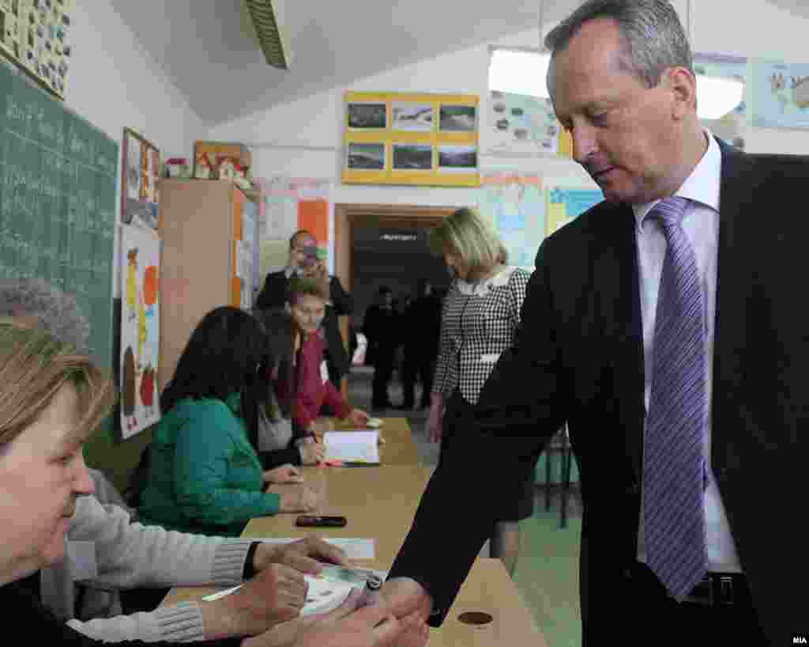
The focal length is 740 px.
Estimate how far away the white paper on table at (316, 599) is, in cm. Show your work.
Opposite edges: (207, 601), (362, 569)
True size ≈ 29.0 cm
Apparent size = √((362 - 207)² + (601 - 569)²) = 158 px
Distance from the camera = focal length · true size / apparent size = 740 · 29.0 / 158 = 135.8 cm
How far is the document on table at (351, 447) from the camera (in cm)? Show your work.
Opposite edges: (323, 447), (379, 446)
True size ≈ 20.6 cm
Apparent size = √((379 - 323)² + (447 - 446)²) = 56 px
Distance from the camera = focal length · true size / apparent size = 740 · 20.6 / 56 = 272.2 cm
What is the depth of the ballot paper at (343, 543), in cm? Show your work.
Opposite edges: (251, 539), (375, 545)
True size ≈ 28.0 cm
Apparent size = √((375 - 251)² + (545 - 539)²) = 124 px
Distance from the camera = focal length · true size / apparent size = 740 · 28.0 / 124 = 167.1 cm
